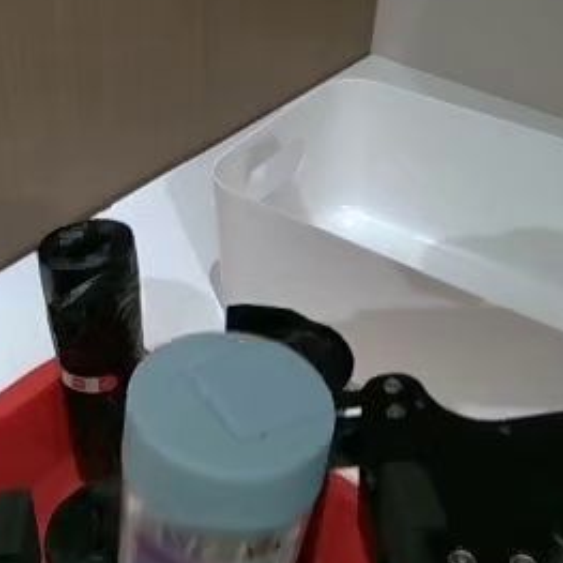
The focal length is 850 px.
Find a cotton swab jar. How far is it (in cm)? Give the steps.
Pixel: (215, 521)
Endpoints: (123, 495), (310, 512)
Size in pixels = √((310 - 123)² + (512 - 495)²) = 188 px
Physical size ≈ 4.0 cm
Distance = focal length × physical size / size in pixels = 850 × 4.0 / 188 = 18.1 cm
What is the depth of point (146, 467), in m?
0.174
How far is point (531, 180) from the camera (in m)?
0.595
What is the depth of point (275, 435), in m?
0.174
